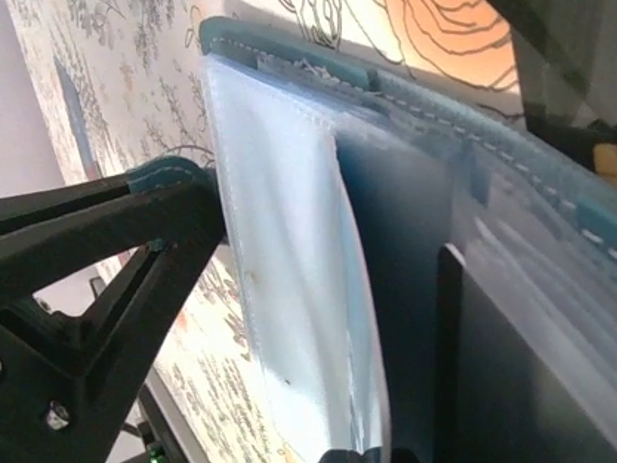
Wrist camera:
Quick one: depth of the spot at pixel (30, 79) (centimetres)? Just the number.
62.3
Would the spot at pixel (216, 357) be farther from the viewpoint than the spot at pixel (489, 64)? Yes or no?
Yes
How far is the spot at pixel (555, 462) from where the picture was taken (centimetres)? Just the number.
6.9
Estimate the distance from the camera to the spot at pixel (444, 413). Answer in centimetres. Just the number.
9.0
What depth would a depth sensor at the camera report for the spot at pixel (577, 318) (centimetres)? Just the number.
6.0
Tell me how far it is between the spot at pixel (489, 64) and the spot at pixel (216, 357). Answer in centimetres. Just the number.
20.3
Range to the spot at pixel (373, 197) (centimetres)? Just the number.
9.0
